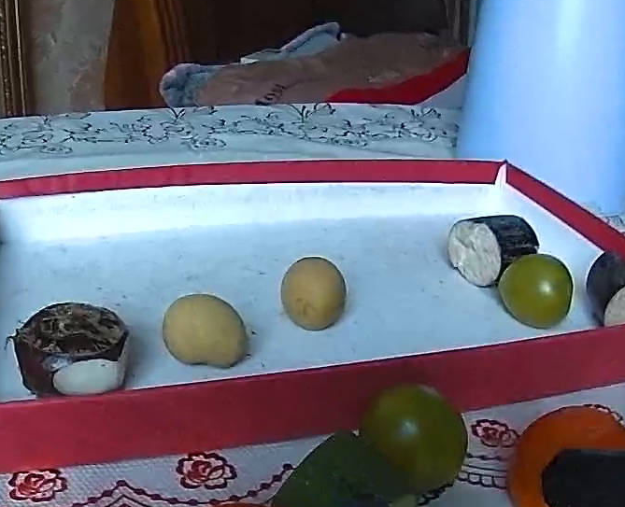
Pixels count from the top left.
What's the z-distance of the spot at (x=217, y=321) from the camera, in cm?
Depth: 24.8 cm.

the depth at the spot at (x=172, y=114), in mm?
The spot at (x=172, y=114) sits about 637 mm away.

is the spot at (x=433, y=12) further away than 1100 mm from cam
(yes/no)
Yes

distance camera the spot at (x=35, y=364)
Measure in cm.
That's 21.6 cm.

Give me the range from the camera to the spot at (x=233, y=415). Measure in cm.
Depth: 20.8 cm.

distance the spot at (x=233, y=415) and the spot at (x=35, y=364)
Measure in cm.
Looks like 6.9 cm.

